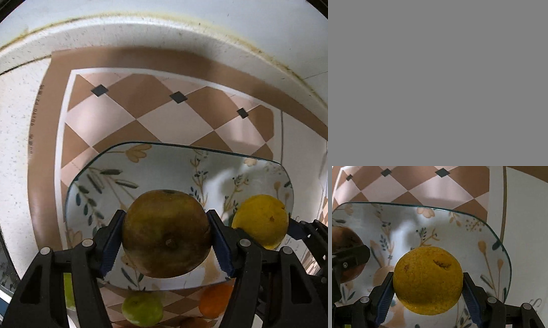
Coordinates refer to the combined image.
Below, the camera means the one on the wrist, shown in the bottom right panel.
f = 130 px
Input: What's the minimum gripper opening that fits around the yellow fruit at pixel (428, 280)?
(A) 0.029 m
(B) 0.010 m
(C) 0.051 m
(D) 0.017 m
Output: C
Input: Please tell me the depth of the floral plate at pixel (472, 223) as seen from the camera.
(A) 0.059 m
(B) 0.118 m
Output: B
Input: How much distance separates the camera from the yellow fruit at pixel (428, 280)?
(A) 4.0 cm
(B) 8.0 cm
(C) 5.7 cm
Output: B
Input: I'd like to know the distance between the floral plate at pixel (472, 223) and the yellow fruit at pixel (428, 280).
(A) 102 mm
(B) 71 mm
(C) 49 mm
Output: B
